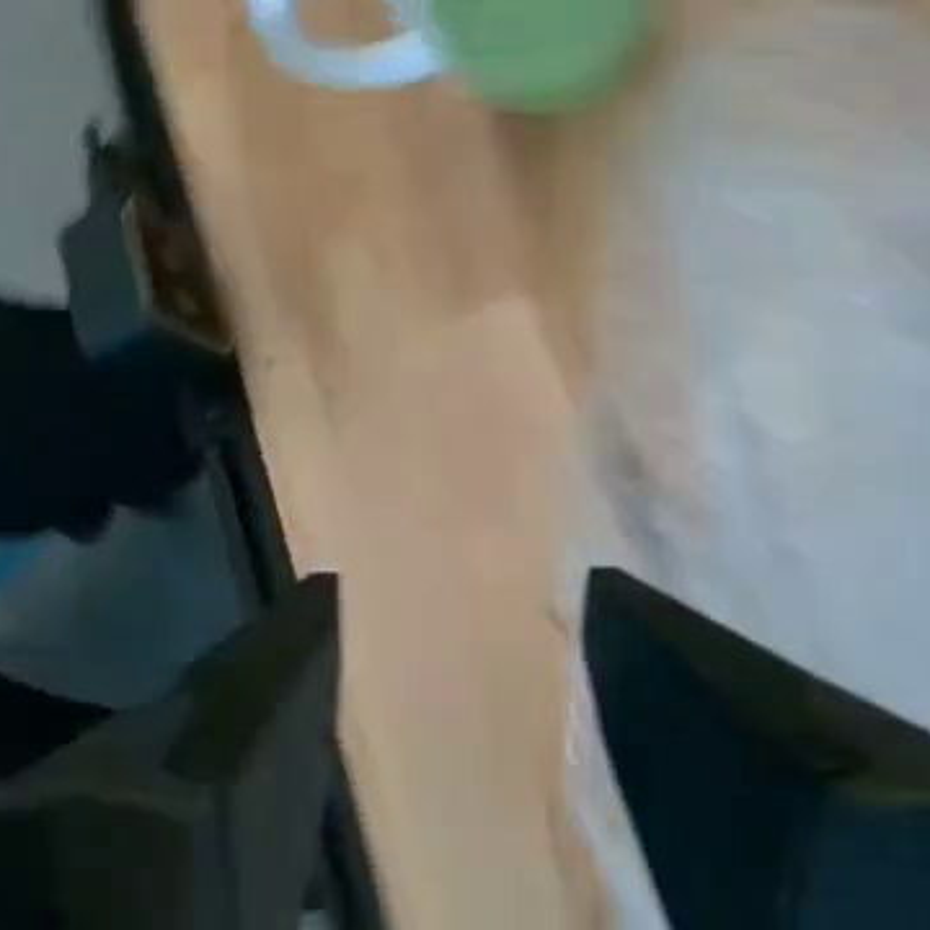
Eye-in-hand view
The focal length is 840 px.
Operator: Which way to the mug at (536, 52) from the tool tip, left or right?
(A) left
(B) right
Robot: B
Operator: Is the gripper going to be short of the mug at (536, 52) even after moving 0.3 m in the direction it points?
(A) Yes
(B) No
Robot: B
Operator: For the mug at (536, 52), give the up-or-down offset from the gripper's boresight in the wrist image.
(A) up: 0.082 m
(B) down: 0.082 m
Robot: A
